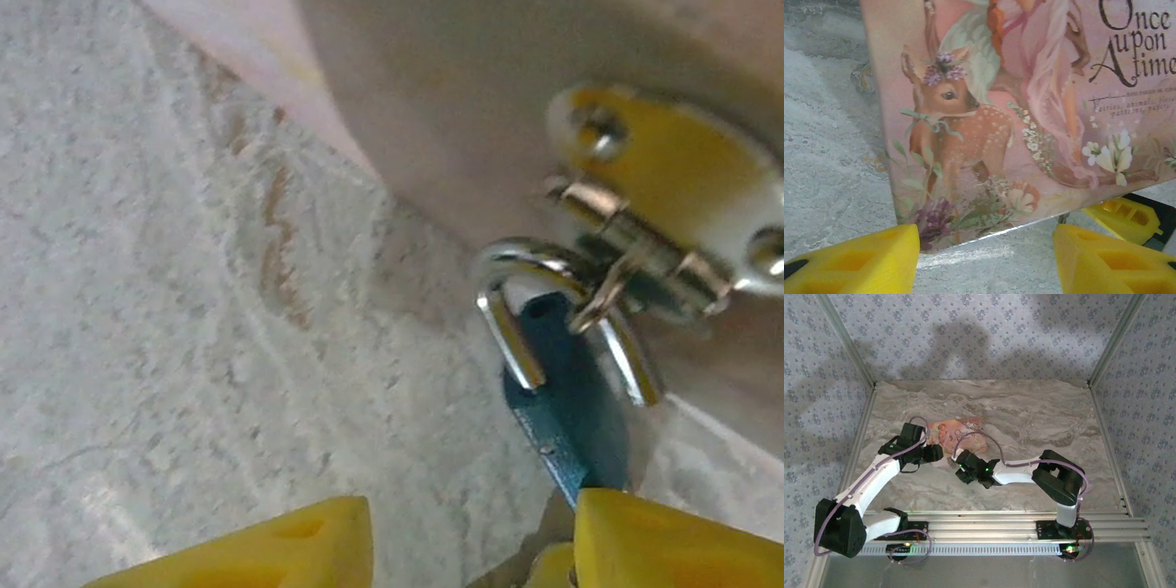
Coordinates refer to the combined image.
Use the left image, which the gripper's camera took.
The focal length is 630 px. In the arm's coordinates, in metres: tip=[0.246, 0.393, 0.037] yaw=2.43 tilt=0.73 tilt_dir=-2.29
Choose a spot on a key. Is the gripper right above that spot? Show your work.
Key: pixel (550, 577)
Spot straight below the gripper: (474, 514)
Gap right in the image: about 0.013 m
Gap up in the image: about -0.010 m
Image right, in the arm's axes = (cos(yaw), sin(yaw)) = (cos(2.43), sin(2.43)) = (-0.757, 0.653)
Image up, in the arm's axes = (-sin(yaw), cos(yaw)) = (-0.653, -0.757)
Move = gap right * image right + gap up * image up = 0.013 * (-0.757, 0.653) + (-0.010) * (-0.653, -0.757) = (-0.003, 0.016) m
Target = tip + move = (0.246, 0.393) + (-0.003, 0.016) = (0.243, 0.409) m
Distance to move = sqrt((-0.003)^2 + 0.016^2) = 0.016 m
Lined up (within 0.02 m)? 0.016 < 0.02, so yes
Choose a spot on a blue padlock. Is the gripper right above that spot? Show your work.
Blue padlock: pixel (569, 398)
Spot straight below the gripper: (474, 514)
Gap right in the image: about 0.016 m
Gap up in the image: about 0.019 m
Image right, in the arm's axes = (cos(yaw), sin(yaw)) = (cos(2.43), sin(2.43)) = (-0.757, 0.653)
Image up, in the arm's axes = (-sin(yaw), cos(yaw)) = (-0.653, -0.757)
Move = gap right * image right + gap up * image up = 0.016 * (-0.757, 0.653) + 0.019 * (-0.653, -0.757) = (-0.025, -0.004) m
Target = tip + move = (0.246, 0.393) + (-0.025, -0.004) = (0.221, 0.389) m
Distance to move = sqrt((-0.025)^2 + (-0.004)^2) = 0.025 m
Lined up (within 0.02 m)? 0.025 >= 0.02, so no
